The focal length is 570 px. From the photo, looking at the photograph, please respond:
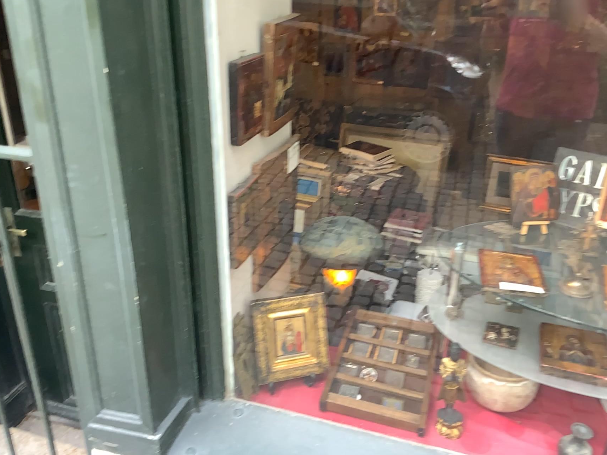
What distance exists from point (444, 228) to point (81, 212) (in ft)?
2.30

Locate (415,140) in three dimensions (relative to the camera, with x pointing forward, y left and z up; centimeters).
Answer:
(103, -21, 16)

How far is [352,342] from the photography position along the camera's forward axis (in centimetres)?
163

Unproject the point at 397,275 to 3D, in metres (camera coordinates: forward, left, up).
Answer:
(1.18, -0.20, -0.10)

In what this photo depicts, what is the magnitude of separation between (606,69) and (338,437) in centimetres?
95

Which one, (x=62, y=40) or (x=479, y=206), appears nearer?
(x=62, y=40)

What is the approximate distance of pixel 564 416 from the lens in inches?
55.2

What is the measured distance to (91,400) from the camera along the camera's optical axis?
127 centimetres

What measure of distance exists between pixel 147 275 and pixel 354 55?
0.59 m

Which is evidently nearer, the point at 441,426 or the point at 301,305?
the point at 441,426

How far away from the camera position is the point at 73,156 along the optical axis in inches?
40.6

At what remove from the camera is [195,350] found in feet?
4.46

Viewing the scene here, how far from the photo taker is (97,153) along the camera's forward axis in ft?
3.34

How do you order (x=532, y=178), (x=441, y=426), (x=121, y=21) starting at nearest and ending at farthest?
(x=121, y=21)
(x=532, y=178)
(x=441, y=426)

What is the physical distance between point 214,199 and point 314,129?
0.27m

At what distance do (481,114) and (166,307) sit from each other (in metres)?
0.77

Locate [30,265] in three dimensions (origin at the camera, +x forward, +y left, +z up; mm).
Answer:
(2137, 1032, -143)

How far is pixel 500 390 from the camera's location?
138 cm

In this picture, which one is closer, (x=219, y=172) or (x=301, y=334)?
(x=219, y=172)

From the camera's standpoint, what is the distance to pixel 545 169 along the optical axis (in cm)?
99

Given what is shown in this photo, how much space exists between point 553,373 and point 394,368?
0.42 m

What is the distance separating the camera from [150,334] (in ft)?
3.94

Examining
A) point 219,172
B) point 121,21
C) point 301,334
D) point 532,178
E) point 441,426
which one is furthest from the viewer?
point 301,334
